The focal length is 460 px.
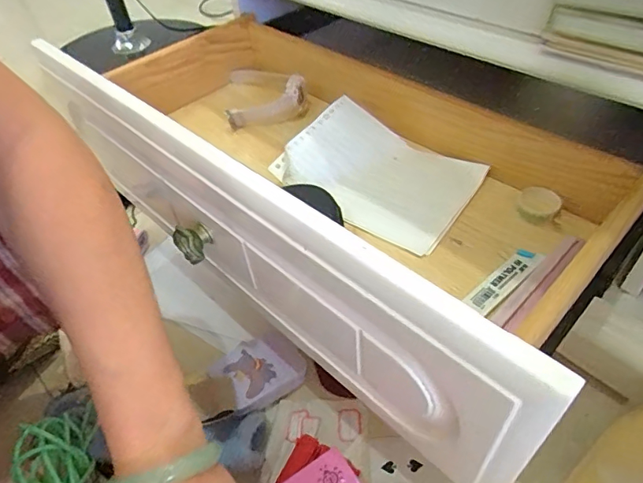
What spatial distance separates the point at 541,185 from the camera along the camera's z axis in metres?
0.421

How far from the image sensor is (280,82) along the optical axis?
1.887ft

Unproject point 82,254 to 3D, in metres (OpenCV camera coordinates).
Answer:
(-0.144, 0.008, 0.283)

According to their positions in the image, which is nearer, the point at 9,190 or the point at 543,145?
the point at 9,190

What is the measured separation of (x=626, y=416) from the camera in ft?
1.309

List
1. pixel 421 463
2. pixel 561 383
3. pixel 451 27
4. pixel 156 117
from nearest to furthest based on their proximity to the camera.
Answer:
pixel 561 383
pixel 156 117
pixel 451 27
pixel 421 463

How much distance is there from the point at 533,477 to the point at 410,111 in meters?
0.371

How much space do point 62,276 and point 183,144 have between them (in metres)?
0.118

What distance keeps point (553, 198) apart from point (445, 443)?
236mm

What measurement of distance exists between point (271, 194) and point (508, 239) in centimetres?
22.0

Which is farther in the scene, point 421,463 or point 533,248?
point 421,463

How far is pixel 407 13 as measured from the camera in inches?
16.41

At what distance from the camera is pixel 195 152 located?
322 mm

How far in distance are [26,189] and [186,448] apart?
17.7 centimetres

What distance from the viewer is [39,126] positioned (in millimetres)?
286

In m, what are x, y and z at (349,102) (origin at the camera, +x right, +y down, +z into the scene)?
(0.030, -0.146, 0.496)

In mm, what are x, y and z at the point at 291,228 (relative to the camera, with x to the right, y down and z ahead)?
(-18, -8, 275)

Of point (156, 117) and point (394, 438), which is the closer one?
point (156, 117)

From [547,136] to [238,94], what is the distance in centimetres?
36.5

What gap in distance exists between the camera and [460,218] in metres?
0.418

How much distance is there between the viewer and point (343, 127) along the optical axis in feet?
1.572

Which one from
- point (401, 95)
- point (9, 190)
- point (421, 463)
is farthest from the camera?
point (401, 95)

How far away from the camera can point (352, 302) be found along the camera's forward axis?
267 millimetres
